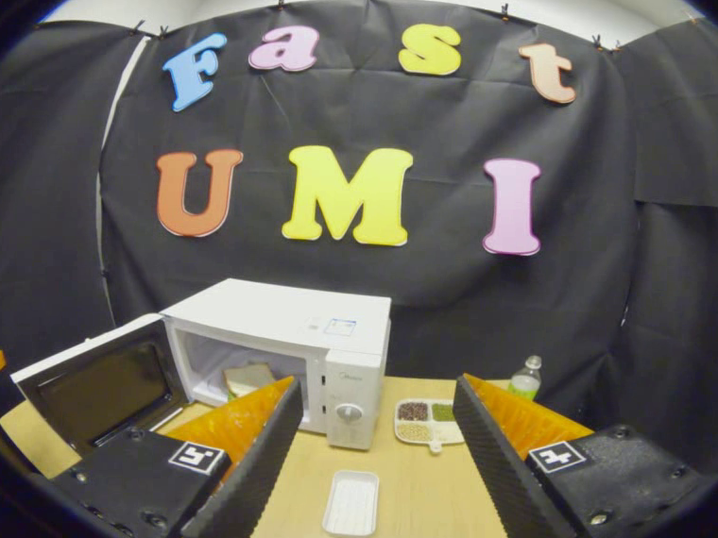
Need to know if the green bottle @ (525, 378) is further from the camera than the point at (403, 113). No.
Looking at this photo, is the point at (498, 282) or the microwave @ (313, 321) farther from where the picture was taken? point at (498, 282)
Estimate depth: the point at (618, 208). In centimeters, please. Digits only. 68
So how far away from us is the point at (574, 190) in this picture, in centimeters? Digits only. 71
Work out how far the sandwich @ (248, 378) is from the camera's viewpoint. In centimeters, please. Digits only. 59
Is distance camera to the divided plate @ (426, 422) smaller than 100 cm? Yes.
